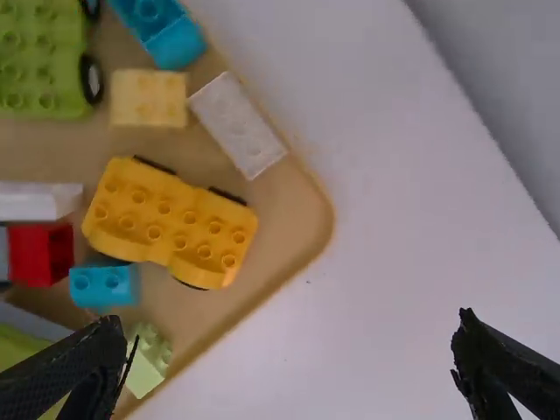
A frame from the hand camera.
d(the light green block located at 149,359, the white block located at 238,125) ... 156 mm
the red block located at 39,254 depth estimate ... 188 mm
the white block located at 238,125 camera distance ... 222 mm
